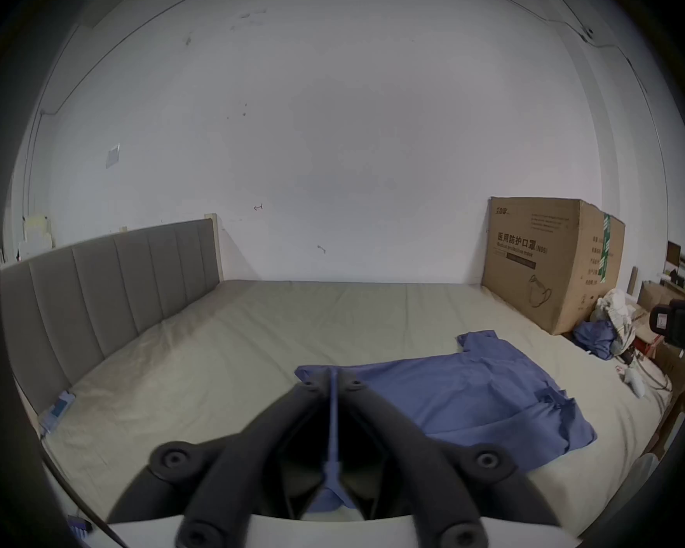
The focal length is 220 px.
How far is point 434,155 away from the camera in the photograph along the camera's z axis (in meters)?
0.967

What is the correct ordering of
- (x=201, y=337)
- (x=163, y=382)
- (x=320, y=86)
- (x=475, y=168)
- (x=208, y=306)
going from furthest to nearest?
(x=475, y=168) > (x=320, y=86) > (x=208, y=306) > (x=201, y=337) > (x=163, y=382)

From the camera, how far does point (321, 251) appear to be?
44.23 inches

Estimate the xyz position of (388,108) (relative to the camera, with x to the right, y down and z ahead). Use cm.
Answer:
(24.3, -83.9, 90.4)

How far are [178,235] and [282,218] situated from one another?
1.709 ft

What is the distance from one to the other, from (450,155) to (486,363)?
100.6 cm

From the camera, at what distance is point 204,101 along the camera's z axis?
873mm

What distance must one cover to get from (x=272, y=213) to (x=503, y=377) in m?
1.155

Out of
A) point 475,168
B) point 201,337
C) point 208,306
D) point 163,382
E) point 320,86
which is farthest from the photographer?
point 475,168

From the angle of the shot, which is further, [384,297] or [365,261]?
[365,261]

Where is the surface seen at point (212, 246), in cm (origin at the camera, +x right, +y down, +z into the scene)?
(-69.0, -14.9, 103.6)

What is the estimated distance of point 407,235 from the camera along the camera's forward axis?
42.90 inches

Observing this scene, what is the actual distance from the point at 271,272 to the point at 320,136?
2.506 feet

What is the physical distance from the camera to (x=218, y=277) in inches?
43.52

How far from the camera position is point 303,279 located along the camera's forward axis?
46.13 inches

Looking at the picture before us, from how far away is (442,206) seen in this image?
1041mm

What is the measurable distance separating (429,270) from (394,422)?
46.04 inches

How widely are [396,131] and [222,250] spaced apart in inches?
44.77

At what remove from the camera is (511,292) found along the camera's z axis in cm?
85.6

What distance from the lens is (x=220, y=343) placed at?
0.553m

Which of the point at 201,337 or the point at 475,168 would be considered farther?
the point at 475,168

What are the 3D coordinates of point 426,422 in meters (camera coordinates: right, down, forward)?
(0.158, 0.272, 0.326)

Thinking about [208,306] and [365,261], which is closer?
[208,306]
